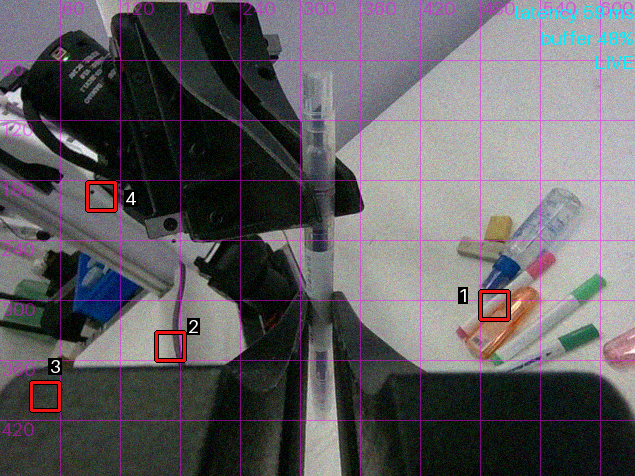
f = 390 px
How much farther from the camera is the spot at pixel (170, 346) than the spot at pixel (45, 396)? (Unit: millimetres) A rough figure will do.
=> 662 millimeters
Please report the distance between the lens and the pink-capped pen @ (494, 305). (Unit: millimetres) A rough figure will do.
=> 387 millimeters
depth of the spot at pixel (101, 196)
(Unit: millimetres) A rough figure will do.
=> 442 millimeters
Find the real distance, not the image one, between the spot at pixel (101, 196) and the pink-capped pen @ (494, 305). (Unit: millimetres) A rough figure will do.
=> 442 millimeters
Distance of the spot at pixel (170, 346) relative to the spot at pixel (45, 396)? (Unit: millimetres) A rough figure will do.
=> 730 millimeters
